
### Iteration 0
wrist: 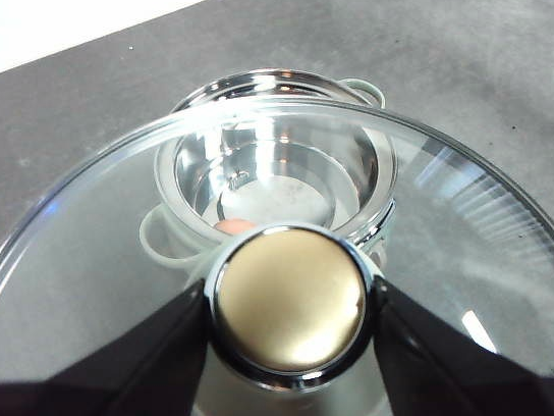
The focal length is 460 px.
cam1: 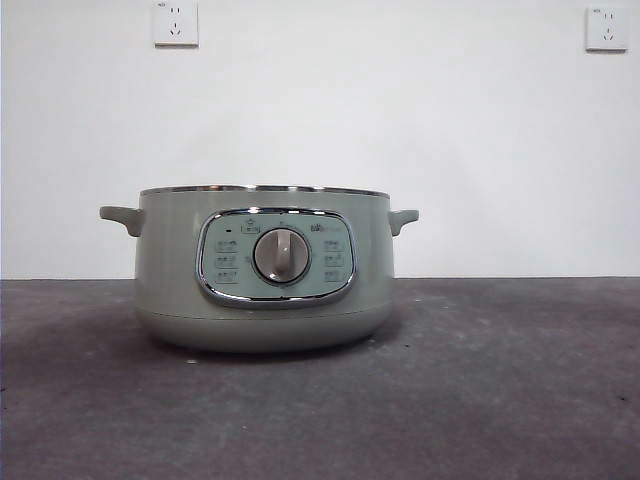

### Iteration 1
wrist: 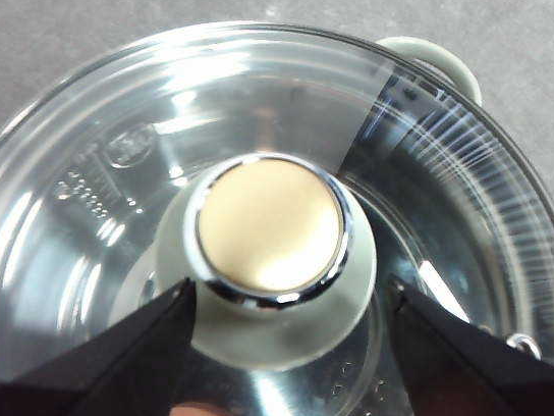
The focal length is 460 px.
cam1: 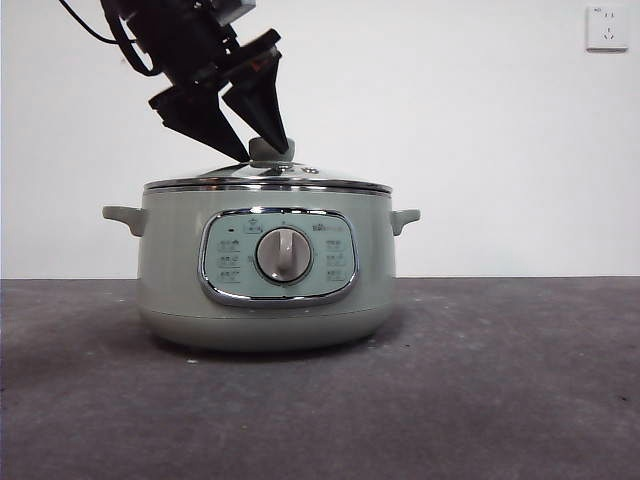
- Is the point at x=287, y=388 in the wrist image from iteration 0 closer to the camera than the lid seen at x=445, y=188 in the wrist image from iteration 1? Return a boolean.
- true
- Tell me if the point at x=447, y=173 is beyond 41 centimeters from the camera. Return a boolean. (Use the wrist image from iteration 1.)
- false
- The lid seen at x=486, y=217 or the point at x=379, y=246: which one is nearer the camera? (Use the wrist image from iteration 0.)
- the lid seen at x=486, y=217
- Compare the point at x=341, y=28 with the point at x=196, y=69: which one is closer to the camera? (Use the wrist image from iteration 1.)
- the point at x=196, y=69
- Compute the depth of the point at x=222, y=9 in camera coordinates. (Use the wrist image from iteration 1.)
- 39.8 centimeters
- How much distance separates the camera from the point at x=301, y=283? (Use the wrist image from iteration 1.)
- 12.2 centimeters
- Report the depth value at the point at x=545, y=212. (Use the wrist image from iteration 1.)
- 18.9 centimeters
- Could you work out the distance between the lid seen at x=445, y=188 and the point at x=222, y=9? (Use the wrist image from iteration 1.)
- 27.3 centimeters
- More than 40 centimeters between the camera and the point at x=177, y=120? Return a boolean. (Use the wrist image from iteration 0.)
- false
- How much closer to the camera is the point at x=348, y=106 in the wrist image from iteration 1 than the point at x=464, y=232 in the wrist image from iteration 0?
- 32.7 centimeters
